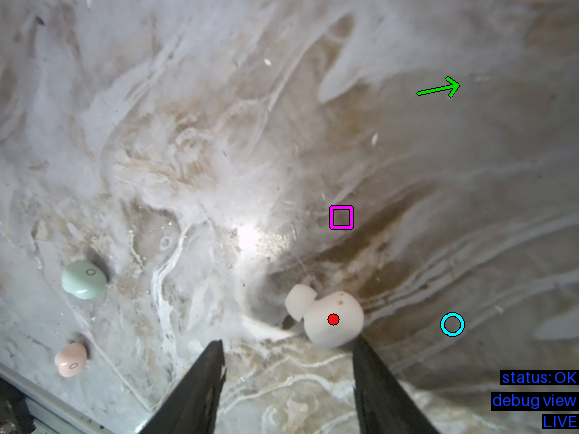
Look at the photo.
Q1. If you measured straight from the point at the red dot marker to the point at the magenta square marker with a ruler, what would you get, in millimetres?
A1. About 37 millimeters

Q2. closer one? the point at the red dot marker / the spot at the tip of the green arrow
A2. The spot at the tip of the green arrow

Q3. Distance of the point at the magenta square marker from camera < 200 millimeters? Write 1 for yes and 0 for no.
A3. 1

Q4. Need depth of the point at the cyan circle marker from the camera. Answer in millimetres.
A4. About 81 millimeters

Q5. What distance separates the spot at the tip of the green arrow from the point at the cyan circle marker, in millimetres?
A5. About 69 millimeters

